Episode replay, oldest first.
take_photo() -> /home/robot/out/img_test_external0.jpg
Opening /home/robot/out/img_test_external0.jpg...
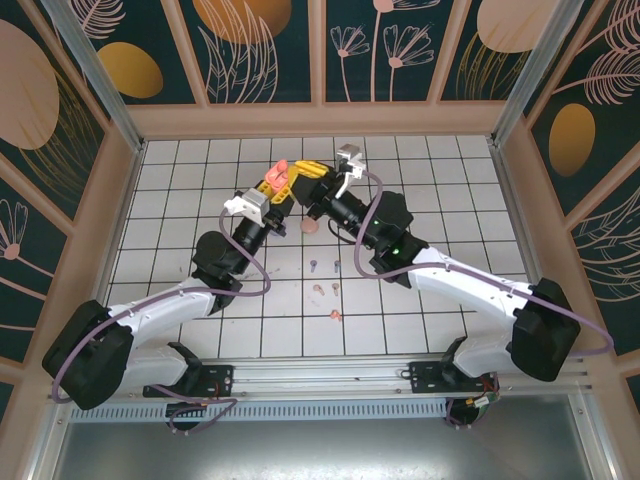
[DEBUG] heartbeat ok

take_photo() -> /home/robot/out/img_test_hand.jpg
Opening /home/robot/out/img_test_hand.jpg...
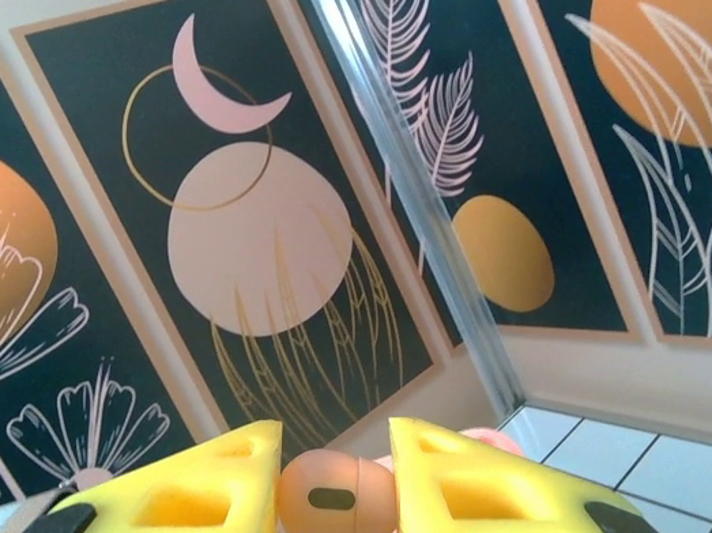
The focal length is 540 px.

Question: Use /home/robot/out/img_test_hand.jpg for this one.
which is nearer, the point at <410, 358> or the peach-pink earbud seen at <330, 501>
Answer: the peach-pink earbud seen at <330, 501>

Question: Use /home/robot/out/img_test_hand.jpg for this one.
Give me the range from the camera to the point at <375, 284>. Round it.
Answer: 78 cm

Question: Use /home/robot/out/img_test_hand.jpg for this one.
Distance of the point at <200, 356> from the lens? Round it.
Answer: 65 cm

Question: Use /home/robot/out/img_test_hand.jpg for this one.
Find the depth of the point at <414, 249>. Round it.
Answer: 82 cm

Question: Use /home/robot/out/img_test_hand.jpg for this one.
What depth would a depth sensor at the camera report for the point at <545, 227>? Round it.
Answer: 68 cm

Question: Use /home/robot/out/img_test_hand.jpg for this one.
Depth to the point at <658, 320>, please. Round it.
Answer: 62 cm

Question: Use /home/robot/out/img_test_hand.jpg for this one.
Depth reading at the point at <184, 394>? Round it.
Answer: 64 cm

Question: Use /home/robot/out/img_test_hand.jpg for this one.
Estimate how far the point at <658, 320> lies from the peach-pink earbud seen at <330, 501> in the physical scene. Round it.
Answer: 64 cm

